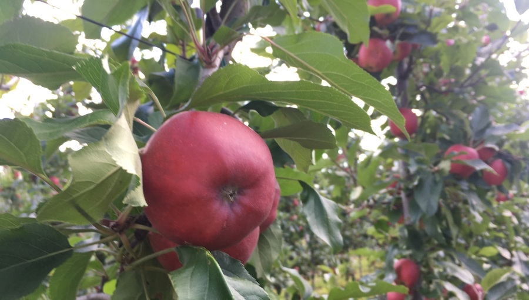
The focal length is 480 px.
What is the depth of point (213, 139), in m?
0.262
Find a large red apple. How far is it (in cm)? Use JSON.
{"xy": [207, 179], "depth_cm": 25.6}
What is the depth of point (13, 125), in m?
0.248
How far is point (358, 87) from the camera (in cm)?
31.6
